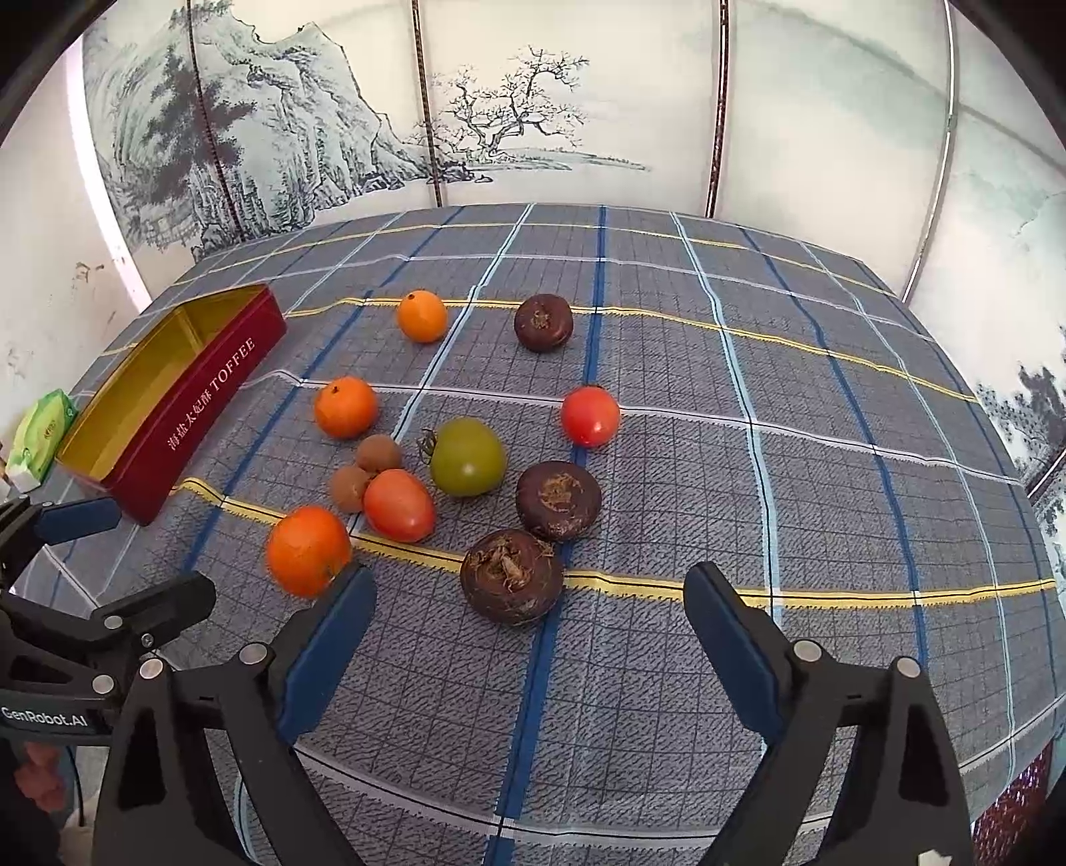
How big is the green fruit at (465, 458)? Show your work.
True size ≈ 3.7 cm
Endpoints: (447, 421), (482, 493)
Apparent size = √((482 - 447)² + (493 - 421)²) = 80 px
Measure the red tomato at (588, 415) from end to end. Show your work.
True size ≈ 3.1 cm
Endpoints: (568, 395), (611, 438)
Apparent size = √((611 - 568)² + (438 - 395)²) = 61 px
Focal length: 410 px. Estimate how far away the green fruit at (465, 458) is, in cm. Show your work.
Distance = focal length × true size / apparent size = 410 × 3.7 / 80 = 19.0 cm
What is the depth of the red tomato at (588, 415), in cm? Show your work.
Distance = focal length × true size / apparent size = 410 × 3.1 / 61 = 20.8 cm
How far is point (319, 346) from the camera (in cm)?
29.7
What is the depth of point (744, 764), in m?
0.11
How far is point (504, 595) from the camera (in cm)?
14.7
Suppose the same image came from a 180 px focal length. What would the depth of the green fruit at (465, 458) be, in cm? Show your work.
Distance = focal length × true size / apparent size = 180 × 3.7 / 80 = 8.3 cm
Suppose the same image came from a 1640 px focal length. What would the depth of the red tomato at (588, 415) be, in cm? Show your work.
Distance = focal length × true size / apparent size = 1640 × 3.1 / 61 = 83.3 cm
